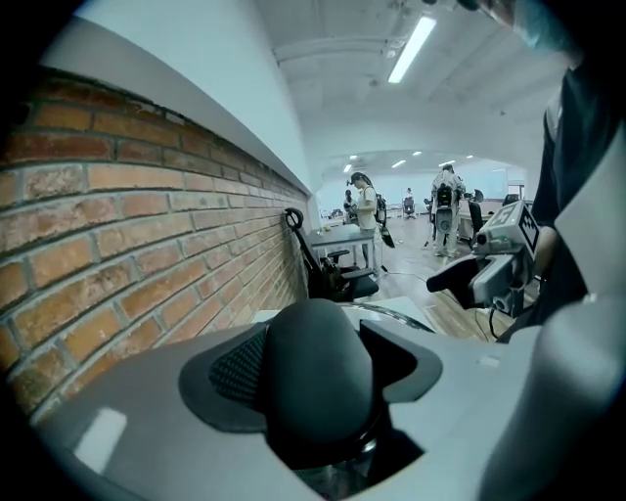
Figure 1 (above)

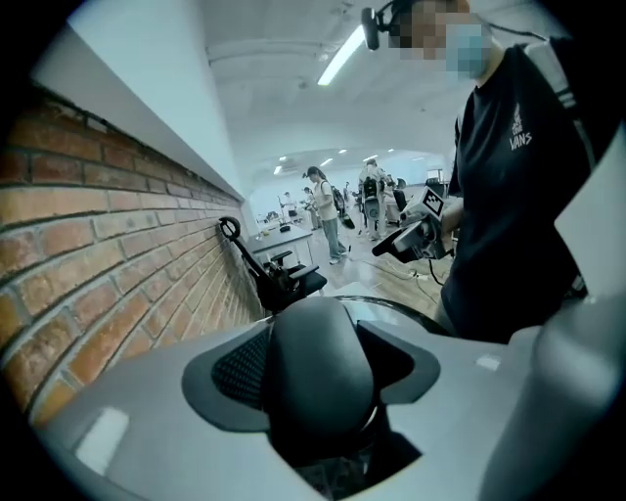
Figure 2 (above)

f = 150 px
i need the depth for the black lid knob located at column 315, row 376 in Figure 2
Roughly 68 mm from the viewpoint.
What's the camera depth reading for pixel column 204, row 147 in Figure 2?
It's roughly 533 mm from the lens.
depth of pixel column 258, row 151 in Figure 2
2361 mm from the camera.
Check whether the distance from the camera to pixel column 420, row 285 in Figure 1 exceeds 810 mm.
Yes.
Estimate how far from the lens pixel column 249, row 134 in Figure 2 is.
Roughly 2181 mm.
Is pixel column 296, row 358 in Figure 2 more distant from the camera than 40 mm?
Yes.
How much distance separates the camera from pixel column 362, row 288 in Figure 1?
About 1160 mm.
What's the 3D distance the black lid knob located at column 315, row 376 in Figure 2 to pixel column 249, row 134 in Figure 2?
3239 mm
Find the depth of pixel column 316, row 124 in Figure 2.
About 2410 mm from the camera.
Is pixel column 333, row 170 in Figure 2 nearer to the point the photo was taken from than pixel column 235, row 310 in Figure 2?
No.
